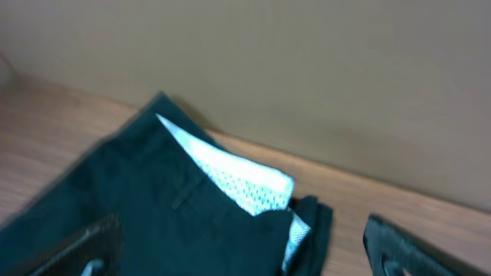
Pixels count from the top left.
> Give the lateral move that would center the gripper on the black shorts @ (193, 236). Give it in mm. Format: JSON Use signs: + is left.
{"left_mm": 50}
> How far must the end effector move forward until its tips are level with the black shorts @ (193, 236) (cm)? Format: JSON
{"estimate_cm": 10}
